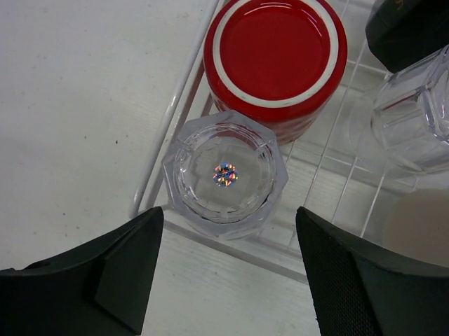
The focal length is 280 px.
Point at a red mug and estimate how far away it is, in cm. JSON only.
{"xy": [273, 56], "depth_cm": 15.2}
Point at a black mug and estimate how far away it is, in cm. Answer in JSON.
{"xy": [407, 21], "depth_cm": 18.1}
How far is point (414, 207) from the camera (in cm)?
20.3
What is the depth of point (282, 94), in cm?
15.0
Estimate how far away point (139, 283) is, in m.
0.109
